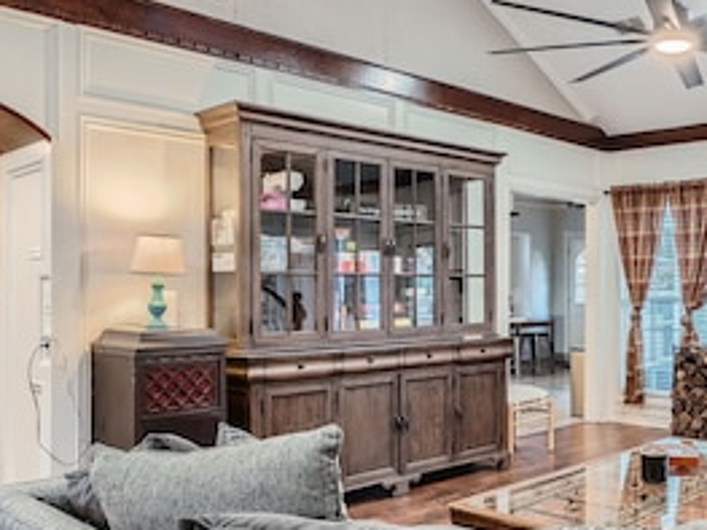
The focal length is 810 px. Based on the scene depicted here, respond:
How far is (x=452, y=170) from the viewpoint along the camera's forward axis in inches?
215

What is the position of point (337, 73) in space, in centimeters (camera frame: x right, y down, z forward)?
(-6, -122, 541)

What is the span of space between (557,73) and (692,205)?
1579 millimetres

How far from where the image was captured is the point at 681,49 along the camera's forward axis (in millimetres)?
3283

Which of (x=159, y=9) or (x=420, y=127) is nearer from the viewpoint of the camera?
(x=159, y=9)

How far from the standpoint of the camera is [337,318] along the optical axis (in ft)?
16.2

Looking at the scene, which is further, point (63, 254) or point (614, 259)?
point (614, 259)

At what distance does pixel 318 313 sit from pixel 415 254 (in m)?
0.83

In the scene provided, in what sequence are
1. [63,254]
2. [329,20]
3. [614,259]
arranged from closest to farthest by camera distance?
[63,254]
[329,20]
[614,259]

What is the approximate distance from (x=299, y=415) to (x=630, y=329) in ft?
11.8

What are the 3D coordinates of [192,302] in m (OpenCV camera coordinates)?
(-0.83, 0.21, 4.88)

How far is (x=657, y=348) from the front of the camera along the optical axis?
6.79 m

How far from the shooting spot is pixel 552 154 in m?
6.76

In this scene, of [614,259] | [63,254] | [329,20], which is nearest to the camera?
[63,254]

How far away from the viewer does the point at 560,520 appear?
2.81 m

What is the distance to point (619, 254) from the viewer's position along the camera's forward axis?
698 centimetres

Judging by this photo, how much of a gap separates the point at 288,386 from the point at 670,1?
110 inches

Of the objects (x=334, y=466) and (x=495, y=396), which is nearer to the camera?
(x=334, y=466)

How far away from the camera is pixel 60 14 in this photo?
4.52 m

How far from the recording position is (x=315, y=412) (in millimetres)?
4699

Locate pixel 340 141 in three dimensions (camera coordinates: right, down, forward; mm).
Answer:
(-37, -722, 4943)

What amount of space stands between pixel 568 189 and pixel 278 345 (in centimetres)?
332

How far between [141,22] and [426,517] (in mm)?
3028
